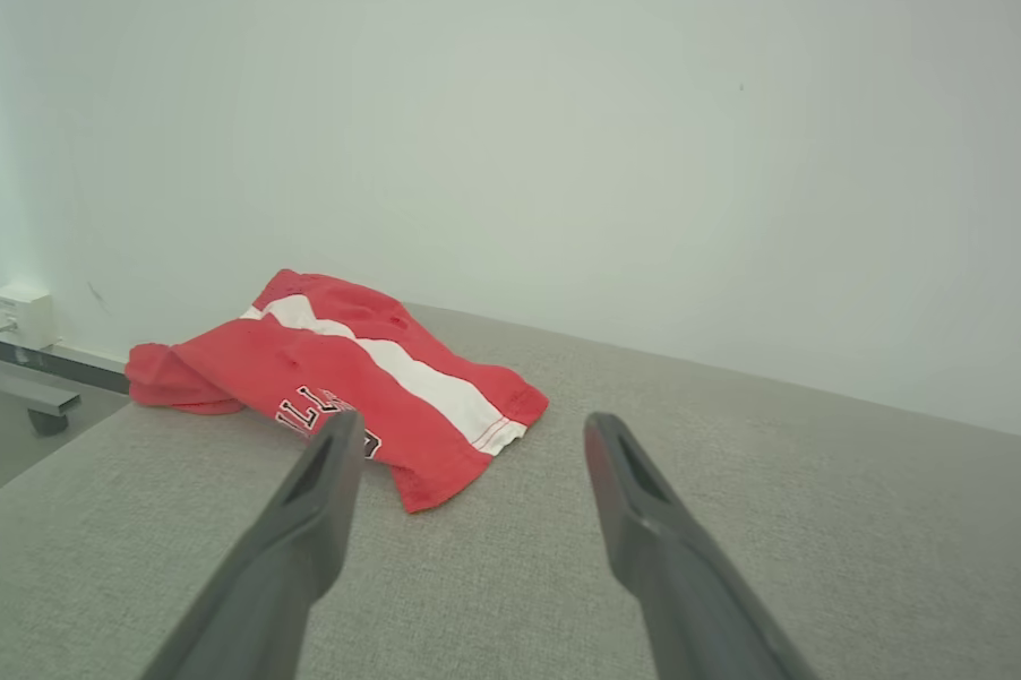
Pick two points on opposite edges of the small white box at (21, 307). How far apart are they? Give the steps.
Physical size ≈ 10.7 cm
Opposite edges: (18, 284), (27, 348)
Size in the image = √((27 − 18)² + (348 − 284)²) = 65 px
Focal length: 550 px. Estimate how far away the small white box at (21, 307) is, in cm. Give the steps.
Distance from the camera = focal length × physical size / size in the image = 550 × 10.7 / 65 = 90.5 cm
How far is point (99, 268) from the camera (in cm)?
85.7
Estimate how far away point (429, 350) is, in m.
0.398
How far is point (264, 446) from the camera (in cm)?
32.5
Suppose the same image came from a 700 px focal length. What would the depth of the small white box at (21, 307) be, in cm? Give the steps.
Distance from the camera = focal length × physical size / size in the image = 700 × 10.7 / 65 = 115.2 cm
